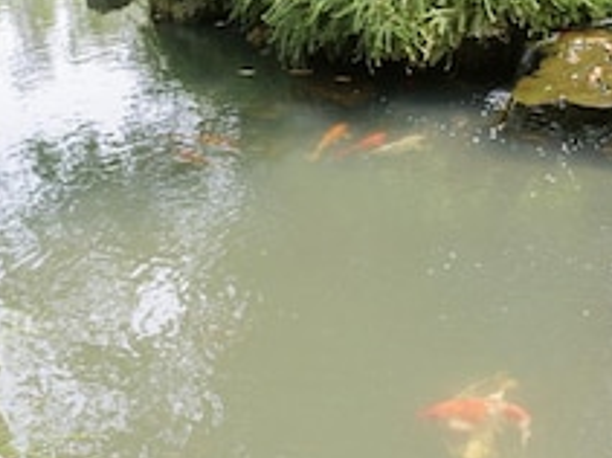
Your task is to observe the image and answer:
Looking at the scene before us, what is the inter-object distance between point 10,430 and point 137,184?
2.61 meters

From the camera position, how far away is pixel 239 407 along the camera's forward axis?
422 cm

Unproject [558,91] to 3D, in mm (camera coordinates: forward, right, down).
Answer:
(6904, 1523, -829)

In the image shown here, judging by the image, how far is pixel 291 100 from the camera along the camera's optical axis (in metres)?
8.05

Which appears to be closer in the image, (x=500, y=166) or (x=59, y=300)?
(x=59, y=300)

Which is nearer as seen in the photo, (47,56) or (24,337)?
(24,337)

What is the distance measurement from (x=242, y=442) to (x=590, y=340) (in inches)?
56.6

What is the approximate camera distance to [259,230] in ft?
19.1

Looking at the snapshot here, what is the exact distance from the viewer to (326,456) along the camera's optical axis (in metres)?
3.88

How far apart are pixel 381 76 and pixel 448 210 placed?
99.6 inches

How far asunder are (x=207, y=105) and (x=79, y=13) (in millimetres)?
4166

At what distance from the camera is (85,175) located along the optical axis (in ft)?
22.2

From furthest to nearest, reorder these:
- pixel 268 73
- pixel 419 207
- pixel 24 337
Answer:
pixel 268 73 > pixel 419 207 > pixel 24 337

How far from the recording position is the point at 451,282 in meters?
5.07

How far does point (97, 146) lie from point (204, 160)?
797 millimetres

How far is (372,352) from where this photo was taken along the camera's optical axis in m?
4.52

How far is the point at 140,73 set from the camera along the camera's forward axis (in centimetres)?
913

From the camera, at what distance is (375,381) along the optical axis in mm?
4309

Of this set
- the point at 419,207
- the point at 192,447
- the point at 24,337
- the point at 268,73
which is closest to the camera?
the point at 192,447

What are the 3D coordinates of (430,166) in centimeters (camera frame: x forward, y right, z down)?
(656, 71, -35)

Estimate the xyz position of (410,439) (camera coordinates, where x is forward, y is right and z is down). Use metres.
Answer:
(3.91, 0.36, 0.72)

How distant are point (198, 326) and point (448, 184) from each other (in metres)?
1.99

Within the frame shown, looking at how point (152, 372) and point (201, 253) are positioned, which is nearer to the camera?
point (152, 372)
